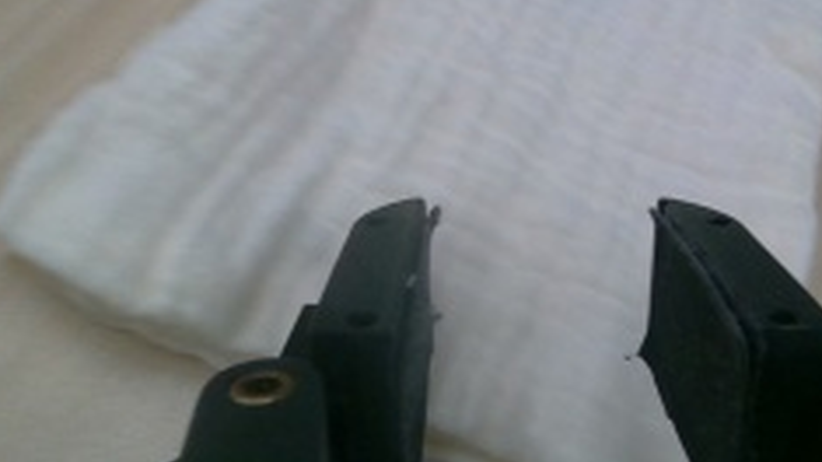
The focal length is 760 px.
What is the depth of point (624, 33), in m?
0.188
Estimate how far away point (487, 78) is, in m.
0.169
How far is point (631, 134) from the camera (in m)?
0.173
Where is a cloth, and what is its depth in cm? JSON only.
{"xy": [515, 29], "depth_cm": 17.9}
